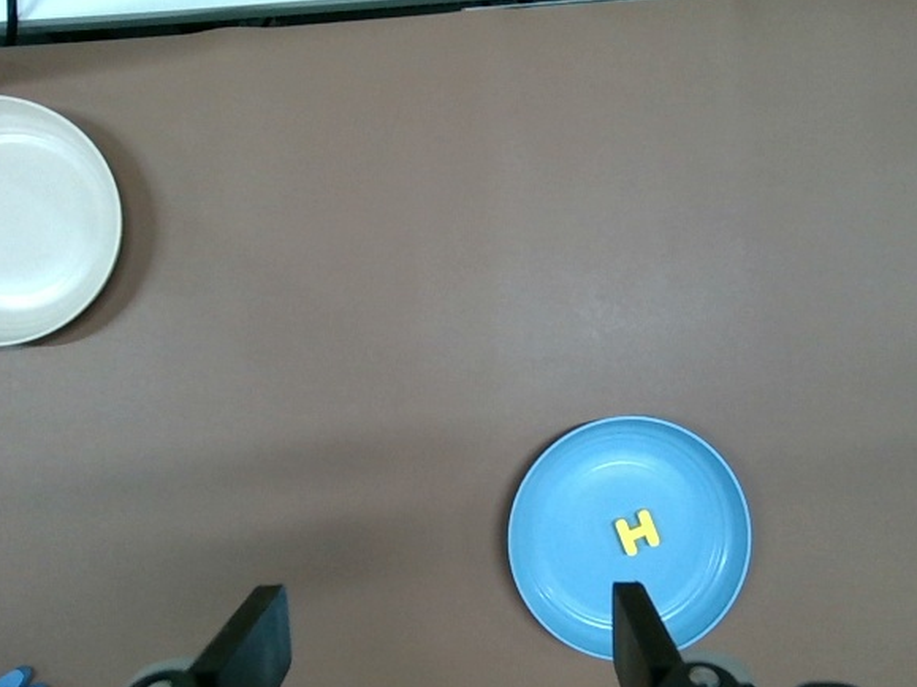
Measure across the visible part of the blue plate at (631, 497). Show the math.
Actual size ≈ 19.8 cm
Opposite edges: (508, 551), (749, 519)
Size in pixels = √((749 − 508)² + (551 − 519)²) = 243 px
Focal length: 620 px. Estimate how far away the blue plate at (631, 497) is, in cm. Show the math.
Depth = focal length × actual size / size in pixels = 620 × 19.8 / 243 = 50.5 cm
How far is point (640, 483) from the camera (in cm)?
51.1
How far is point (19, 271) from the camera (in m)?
0.499
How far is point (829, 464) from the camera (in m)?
0.522
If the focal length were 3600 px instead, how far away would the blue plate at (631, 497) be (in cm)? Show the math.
Depth = focal length × actual size / size in pixels = 3600 × 19.8 / 243 = 293.3 cm
